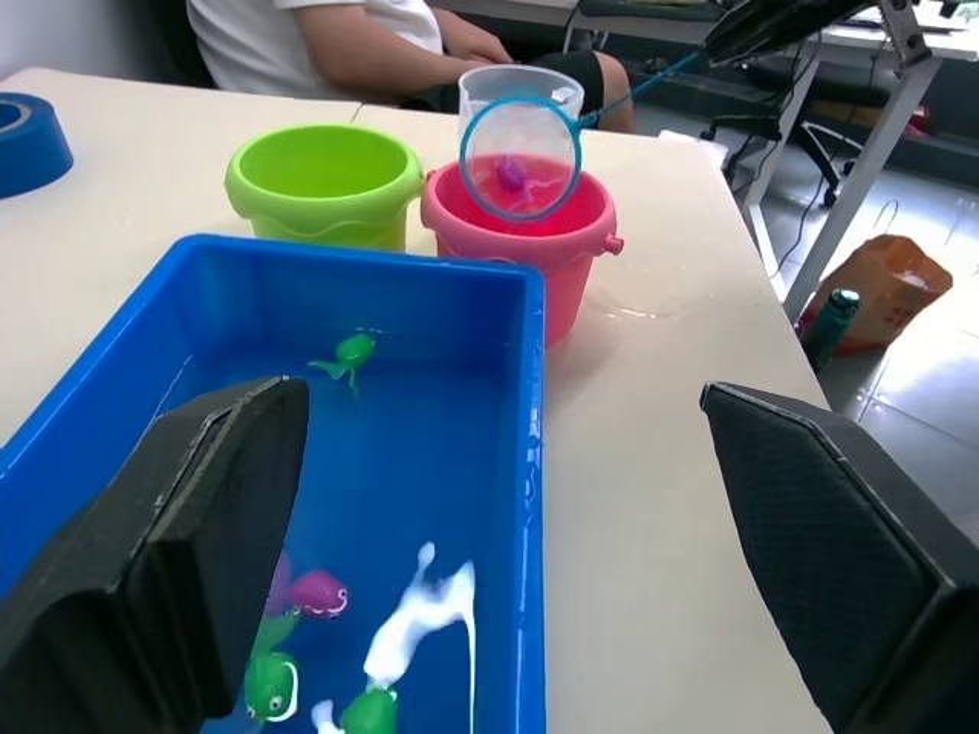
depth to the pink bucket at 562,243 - 31.8 cm
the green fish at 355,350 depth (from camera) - 33.0 cm
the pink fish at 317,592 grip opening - 2.1 cm
